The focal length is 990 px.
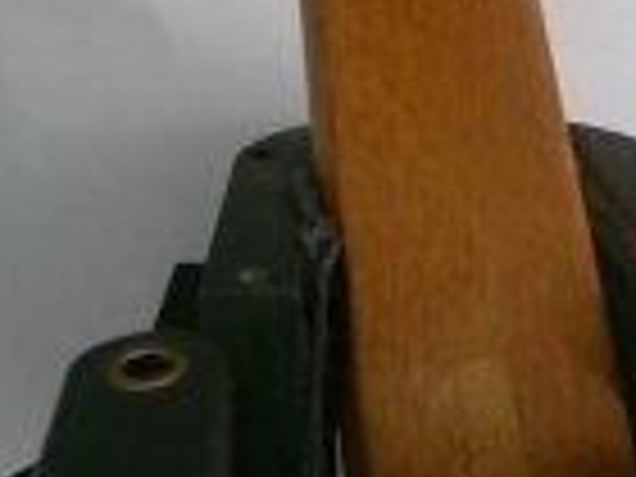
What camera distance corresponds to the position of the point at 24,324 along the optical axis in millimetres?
215

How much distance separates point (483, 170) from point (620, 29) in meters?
0.259

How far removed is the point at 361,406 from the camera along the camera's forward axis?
83 millimetres

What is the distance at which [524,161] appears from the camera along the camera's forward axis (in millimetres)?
89

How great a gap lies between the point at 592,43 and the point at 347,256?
254mm

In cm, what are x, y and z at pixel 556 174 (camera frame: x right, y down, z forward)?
(2.2, -0.6, 8.9)

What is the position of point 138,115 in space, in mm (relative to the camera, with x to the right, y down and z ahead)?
(-44, -31, 244)

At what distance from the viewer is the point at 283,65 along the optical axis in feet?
0.873

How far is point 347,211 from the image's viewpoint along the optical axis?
88 mm

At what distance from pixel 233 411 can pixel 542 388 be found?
27mm

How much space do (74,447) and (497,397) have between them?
0.034m

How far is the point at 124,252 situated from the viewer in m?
0.229

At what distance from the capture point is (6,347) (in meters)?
0.212

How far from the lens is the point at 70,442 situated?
0.067 metres

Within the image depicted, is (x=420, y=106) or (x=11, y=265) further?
(x=11, y=265)

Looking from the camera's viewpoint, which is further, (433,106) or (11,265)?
(11,265)

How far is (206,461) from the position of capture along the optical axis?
0.066 meters

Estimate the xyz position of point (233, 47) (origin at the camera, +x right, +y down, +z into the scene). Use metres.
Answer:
(-0.022, -0.051, 0.262)

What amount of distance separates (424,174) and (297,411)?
2.4 cm

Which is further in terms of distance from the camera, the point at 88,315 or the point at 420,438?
the point at 88,315

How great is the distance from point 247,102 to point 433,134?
172mm
